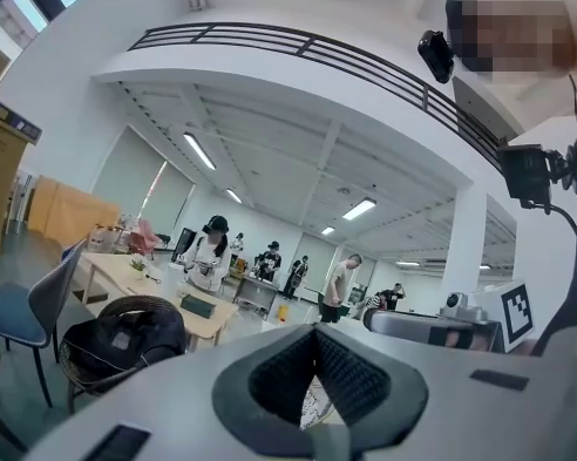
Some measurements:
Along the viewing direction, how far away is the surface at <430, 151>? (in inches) 44.8 in.
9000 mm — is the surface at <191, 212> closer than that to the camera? yes
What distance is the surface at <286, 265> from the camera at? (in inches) Roughly 193.1 in from the viewpoint.
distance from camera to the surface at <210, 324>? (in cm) 113.9 cm, roughly.
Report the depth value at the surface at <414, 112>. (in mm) About 1195 mm.
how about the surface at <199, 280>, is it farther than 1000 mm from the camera yes
